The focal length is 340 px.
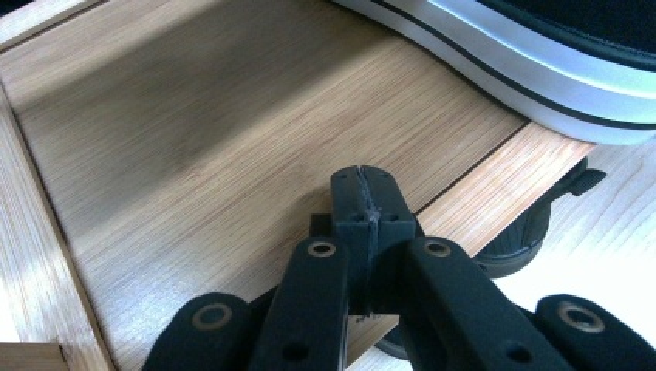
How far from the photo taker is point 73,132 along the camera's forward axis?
139mm

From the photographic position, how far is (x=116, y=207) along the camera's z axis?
0.398 ft

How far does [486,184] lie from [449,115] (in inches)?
1.25

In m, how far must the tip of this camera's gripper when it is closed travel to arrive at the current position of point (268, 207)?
0.031

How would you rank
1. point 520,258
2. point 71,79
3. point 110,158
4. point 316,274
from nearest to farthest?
point 316,274
point 110,158
point 71,79
point 520,258

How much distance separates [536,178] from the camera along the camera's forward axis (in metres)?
0.107

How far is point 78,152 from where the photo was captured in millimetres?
134

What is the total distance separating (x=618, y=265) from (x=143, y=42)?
0.365 m

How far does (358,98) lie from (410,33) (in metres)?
0.037

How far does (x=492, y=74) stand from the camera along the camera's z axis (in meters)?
0.122

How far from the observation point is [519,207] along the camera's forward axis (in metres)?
0.104

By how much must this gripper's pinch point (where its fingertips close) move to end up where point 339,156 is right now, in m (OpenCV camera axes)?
(-0.006, -0.012, 0.011)

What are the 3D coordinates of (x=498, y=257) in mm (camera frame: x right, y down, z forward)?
(120, 50, 235)

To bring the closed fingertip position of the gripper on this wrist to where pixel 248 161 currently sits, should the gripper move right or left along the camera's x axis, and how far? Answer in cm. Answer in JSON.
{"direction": "left", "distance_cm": 4.0}

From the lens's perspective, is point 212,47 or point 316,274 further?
point 212,47

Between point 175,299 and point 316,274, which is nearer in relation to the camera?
point 316,274

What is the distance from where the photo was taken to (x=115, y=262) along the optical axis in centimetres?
11.2

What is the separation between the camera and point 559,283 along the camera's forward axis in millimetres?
267

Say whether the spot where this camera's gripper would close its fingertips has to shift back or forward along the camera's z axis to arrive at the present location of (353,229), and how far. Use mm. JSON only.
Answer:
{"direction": "back", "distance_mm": 35}

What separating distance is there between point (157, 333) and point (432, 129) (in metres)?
0.113

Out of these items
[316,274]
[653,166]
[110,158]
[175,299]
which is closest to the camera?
[316,274]

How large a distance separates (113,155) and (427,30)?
0.438ft

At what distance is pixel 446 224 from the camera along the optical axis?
0.338 feet

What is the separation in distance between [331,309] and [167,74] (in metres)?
0.137

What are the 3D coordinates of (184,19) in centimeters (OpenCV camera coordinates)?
(-7.0, -8.2, 16.3)

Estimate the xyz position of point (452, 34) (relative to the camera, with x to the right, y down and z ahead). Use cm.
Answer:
(4.6, -5.6, 12.4)

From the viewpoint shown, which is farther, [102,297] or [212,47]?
[212,47]
